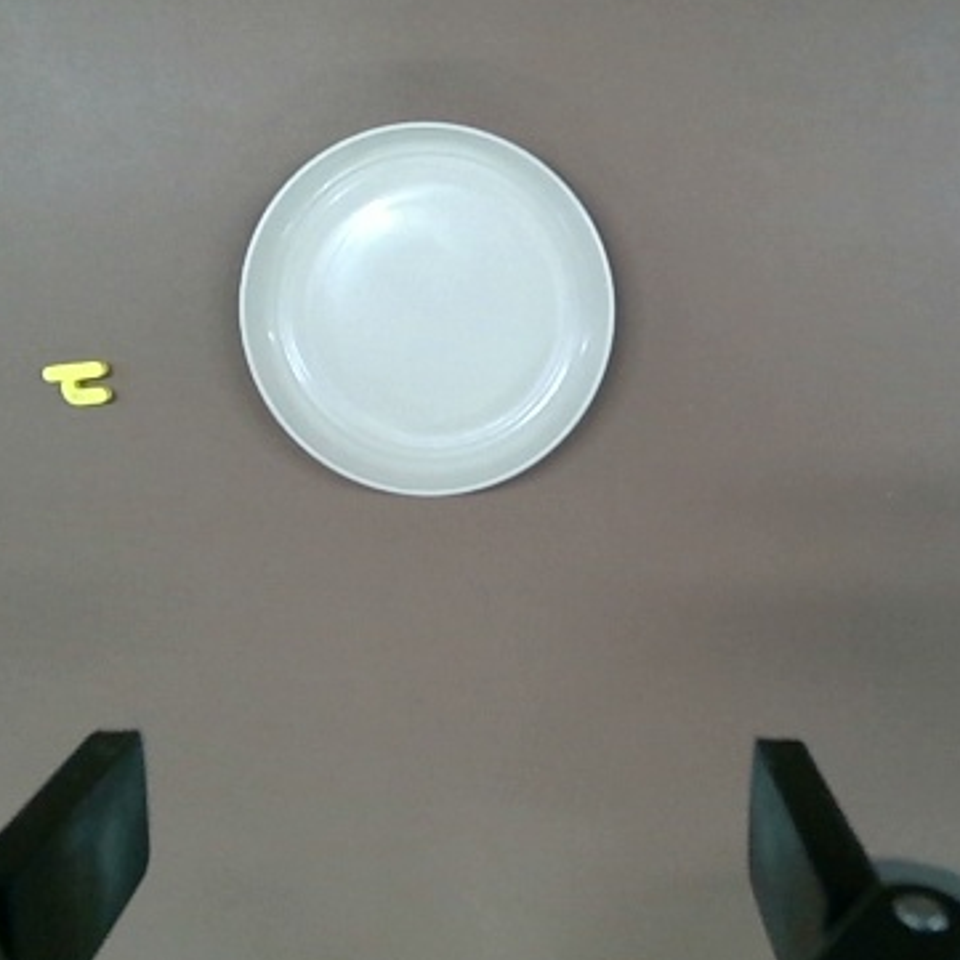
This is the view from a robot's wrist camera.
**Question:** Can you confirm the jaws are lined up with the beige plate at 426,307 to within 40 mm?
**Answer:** No.

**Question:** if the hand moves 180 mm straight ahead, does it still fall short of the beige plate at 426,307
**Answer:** Yes.

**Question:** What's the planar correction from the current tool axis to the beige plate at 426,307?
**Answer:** Left by 39 mm, up by 56 mm.

